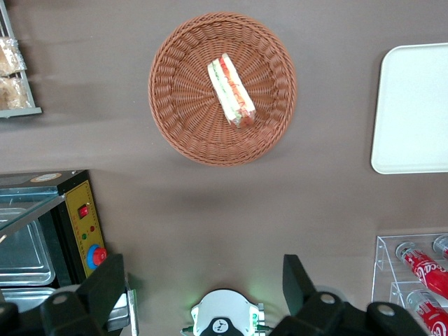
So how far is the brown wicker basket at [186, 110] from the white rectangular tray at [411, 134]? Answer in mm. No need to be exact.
490 mm
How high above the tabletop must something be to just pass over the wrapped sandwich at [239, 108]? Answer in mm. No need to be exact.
125 mm
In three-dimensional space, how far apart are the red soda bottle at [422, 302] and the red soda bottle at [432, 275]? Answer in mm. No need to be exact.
69 mm
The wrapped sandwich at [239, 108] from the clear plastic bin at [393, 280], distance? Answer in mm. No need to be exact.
591 mm
